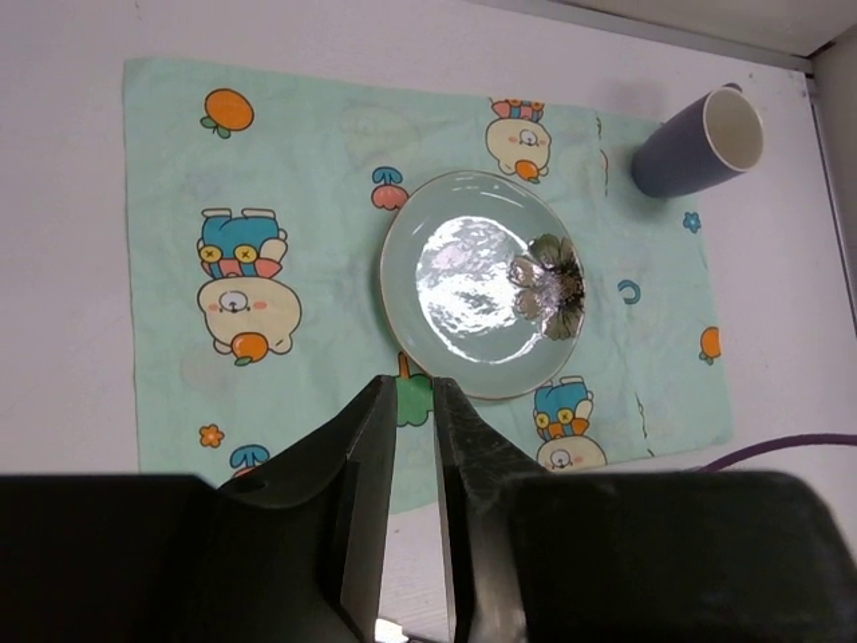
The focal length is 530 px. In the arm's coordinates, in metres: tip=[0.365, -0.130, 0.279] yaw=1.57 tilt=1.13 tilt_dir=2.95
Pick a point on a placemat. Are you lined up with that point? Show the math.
Placemat: pixel (272, 180)
Going straight down, the gripper lands at: (293, 416)
Error right in the picture ≈ -0.026 m
Error up in the picture ≈ 0.183 m
Picture right, in the arm's axes = (cos(yaw), sin(yaw)) = (cos(1.57), sin(1.57)) = (0.001, 1.000)
Picture up, in the arm's axes = (-sin(yaw), cos(yaw)) = (-1.000, 0.001)
Move = error right · picture right + error up · picture up = -0.026 · (0.001, 1.000) + 0.183 · (-1.000, 0.001) = (-0.183, -0.026) m
New position = tip + move = (0.365, -0.130) + (-0.183, -0.026) = (0.182, -0.156) m
Length of the move = √((-0.183)² + (-0.026)²) = 0.185 m
Lined up (within 0.02 m)? 0.185 ≥ 0.02, so no
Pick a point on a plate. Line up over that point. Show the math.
Plate: pixel (484, 294)
Going straight down, the gripper lands at: (293, 416)
Error right in the picture ≈ 0.159 m
Error up in the picture ≈ 0.108 m
Picture right, in the arm's axes = (cos(yaw), sin(yaw)) = (cos(1.57), sin(1.57)) = (0.001, 1.000)
Picture up, in the arm's axes = (-sin(yaw), cos(yaw)) = (-1.000, 0.001)
Move = error right · picture right + error up · picture up = 0.159 · (0.001, 1.000) + 0.108 · (-1.000, 0.001) = (-0.108, 0.159) m
New position = tip + move = (0.365, -0.130) + (-0.108, 0.159) = (0.257, 0.029) m
Length of the move = √((-0.108)² + 0.159²) = 0.192 m
Lined up before moving (within 0.02 m)? 0.192 ≥ 0.02, so no
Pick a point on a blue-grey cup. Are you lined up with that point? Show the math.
Blue-grey cup: pixel (710, 144)
Going straight down, the gripper lands at: (293, 416)
Error right in the picture ≈ 0.337 m
Error up in the picture ≈ 0.237 m
Picture right, in the arm's axes = (cos(yaw), sin(yaw)) = (cos(1.57), sin(1.57)) = (0.001, 1.000)
Picture up, in the arm's axes = (-sin(yaw), cos(yaw)) = (-1.000, 0.001)
Move = error right · picture right + error up · picture up = 0.337 · (0.001, 1.000) + 0.237 · (-1.000, 0.001) = (-0.237, 0.337) m
New position = tip + move = (0.365, -0.130) + (-0.237, 0.337) = (0.128, 0.207) m
Length of the move = √((-0.237)² + 0.337²) = 0.412 m
Lined up (within 0.02 m)? 0.412 ≥ 0.02, so no
